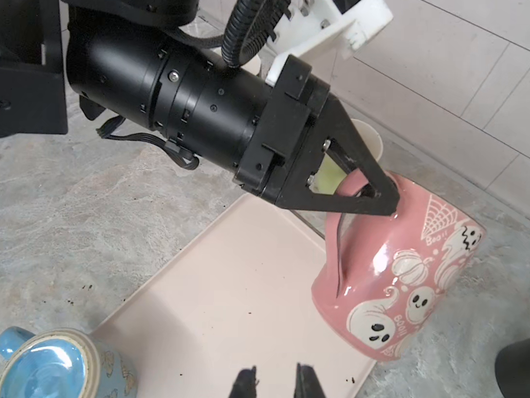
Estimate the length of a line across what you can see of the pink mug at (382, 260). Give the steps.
True span ~ 11.4 cm
Edge pixels: (333, 329), (431, 193)
Span in the image = sqrt((431 - 333)**2 + (329 - 193)**2) = 168 px
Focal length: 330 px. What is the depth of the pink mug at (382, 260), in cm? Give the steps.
Distance = focal length * true span / span in the image = 330 * 11.4 / 168 = 22.4 cm
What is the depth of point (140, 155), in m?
0.54
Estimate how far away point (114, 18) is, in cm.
17.4
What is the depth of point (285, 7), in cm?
18.8
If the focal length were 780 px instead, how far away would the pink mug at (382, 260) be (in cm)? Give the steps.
Distance = focal length * true span / span in the image = 780 * 11.4 / 168 = 52.9 cm
